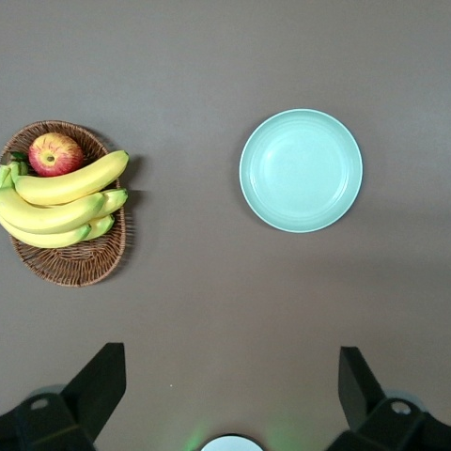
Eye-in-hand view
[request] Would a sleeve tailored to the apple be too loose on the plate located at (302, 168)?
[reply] No
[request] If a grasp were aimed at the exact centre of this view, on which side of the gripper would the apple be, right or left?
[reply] Left
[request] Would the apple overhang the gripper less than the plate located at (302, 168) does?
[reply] Yes
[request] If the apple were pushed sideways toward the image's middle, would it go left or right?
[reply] Right
